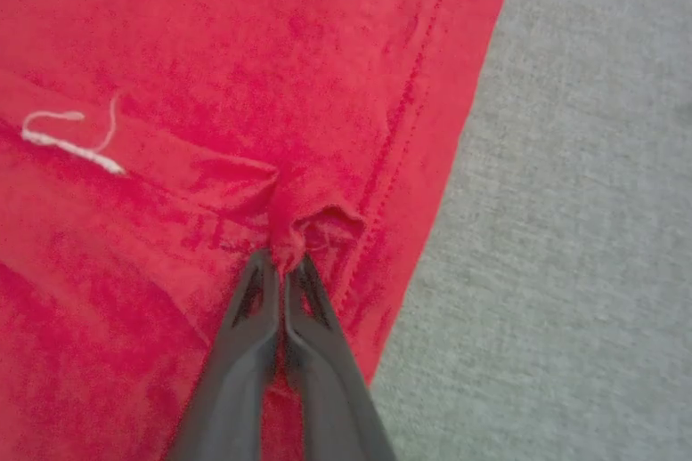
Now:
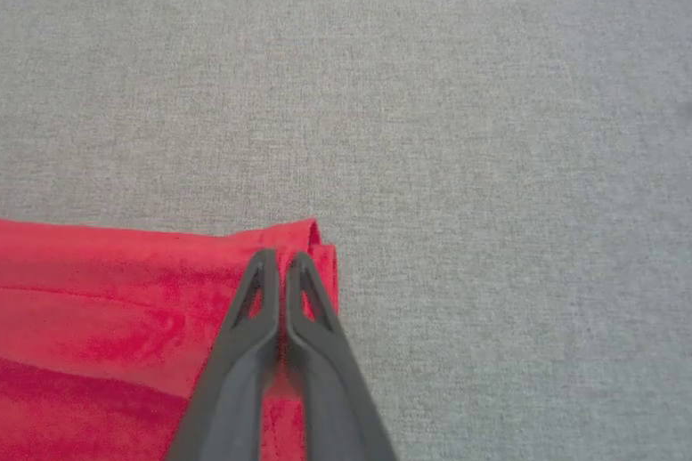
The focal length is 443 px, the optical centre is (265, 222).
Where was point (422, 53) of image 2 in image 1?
[638, 10]
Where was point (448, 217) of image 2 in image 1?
[621, 299]
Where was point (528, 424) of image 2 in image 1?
out of view
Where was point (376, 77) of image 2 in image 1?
[561, 24]
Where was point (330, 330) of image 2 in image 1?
on the gripper
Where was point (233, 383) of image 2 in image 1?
on the gripper
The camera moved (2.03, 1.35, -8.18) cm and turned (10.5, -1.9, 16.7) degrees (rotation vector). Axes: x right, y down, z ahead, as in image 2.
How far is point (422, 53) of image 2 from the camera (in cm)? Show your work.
Same point in image 1: (638, 10)
Lens distortion: too large to triangulate
Estimated depth ≈ 22.5 cm
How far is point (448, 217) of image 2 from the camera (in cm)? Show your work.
Same point in image 1: (621, 299)
Lens distortion: small
Corrected for the turn = (621, 299) rotated by (-10.5, 1.9, -16.7) degrees = (676, 272)
Parallax in x = 676 − 448 = 228 px
Pixels from centre = 676 − 265 = 411 px
Depth = (focal length × move right − pixels from centre × move ahead) / parallax = (443 × 2.03 − 411 × (-8.18)) / 228 = (899.29 − (-3361.98)) / 228 = 4261.27 / 228 = 18.7 cm
